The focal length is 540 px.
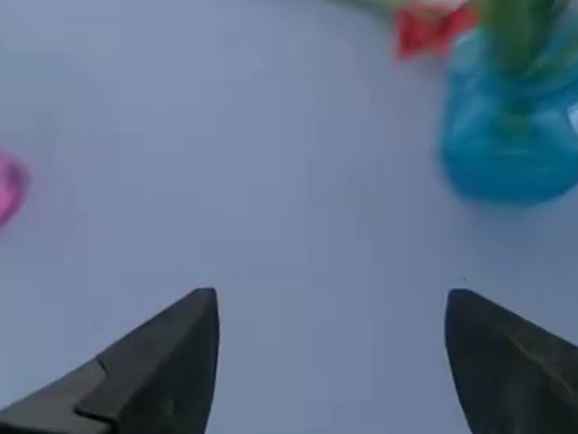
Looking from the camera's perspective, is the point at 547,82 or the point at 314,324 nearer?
the point at 547,82

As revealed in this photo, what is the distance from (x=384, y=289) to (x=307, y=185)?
84 millimetres

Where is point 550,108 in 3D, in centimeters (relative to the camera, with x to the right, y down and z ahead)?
(11.7, -4.9, 24.2)

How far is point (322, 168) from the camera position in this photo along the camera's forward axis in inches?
13.91

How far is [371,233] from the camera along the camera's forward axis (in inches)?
13.02

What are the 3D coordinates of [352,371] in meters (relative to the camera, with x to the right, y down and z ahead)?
(0.036, 0.088, 0.309)

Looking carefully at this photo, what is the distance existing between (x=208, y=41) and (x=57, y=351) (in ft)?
0.820

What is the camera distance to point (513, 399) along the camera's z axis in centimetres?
8.0

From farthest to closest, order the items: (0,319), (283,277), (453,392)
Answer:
(0,319) > (283,277) > (453,392)

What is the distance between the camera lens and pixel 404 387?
29.8 centimetres

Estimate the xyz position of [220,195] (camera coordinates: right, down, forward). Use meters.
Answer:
(-0.047, -0.015, 0.369)

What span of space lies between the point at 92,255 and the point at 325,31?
0.230m

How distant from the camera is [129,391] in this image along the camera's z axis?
0.211ft

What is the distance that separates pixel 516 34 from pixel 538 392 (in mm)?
194

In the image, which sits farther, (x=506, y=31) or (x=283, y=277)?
(x=283, y=277)

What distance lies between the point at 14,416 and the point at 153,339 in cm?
2.3

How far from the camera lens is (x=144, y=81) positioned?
419mm

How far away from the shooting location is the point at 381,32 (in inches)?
14.67

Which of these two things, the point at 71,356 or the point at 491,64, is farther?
the point at 71,356

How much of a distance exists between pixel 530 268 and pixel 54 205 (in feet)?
1.087

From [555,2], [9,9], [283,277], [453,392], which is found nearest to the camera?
[555,2]

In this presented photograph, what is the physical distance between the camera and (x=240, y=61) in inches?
15.71

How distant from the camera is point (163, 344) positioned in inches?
3.06
